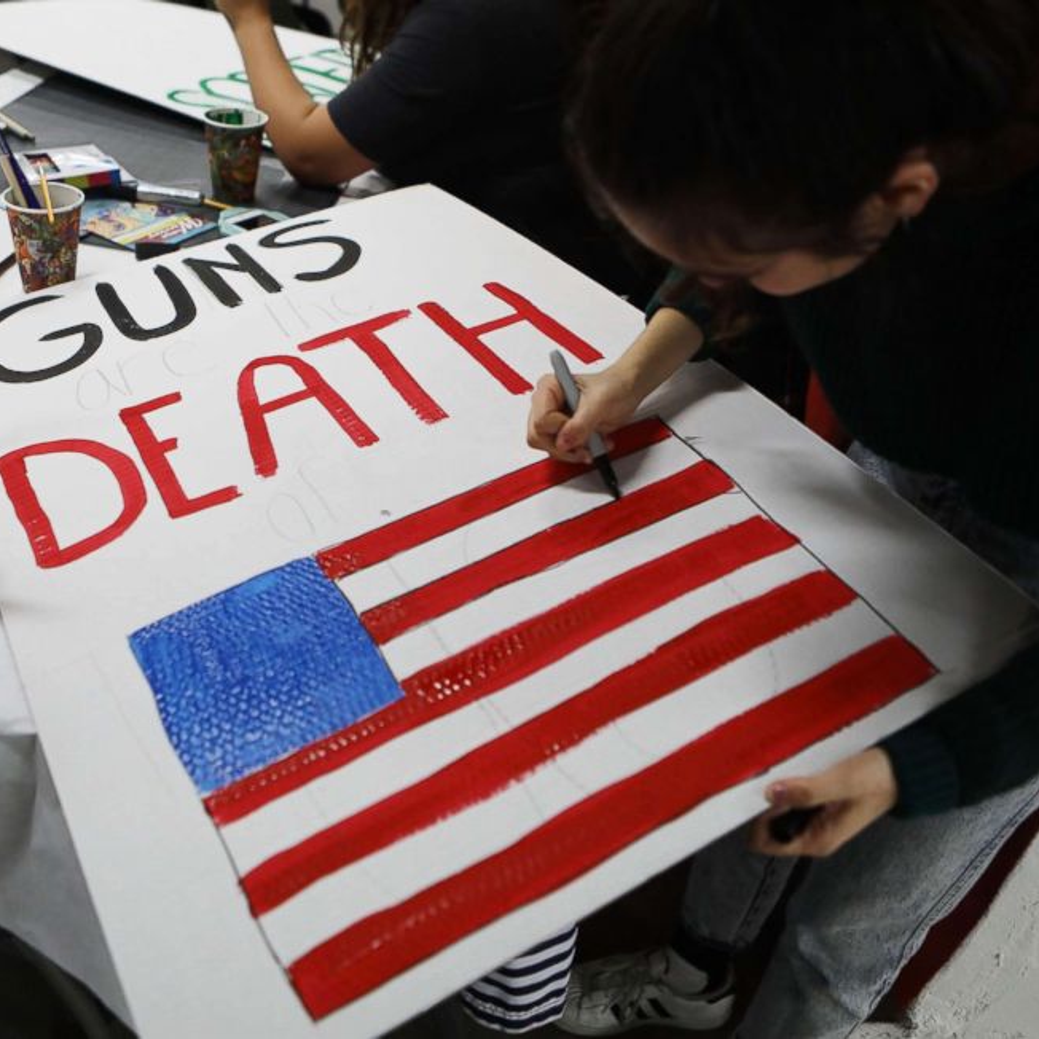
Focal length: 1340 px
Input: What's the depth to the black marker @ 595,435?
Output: The camera is 92.2 centimeters from the black marker @ 595,435.
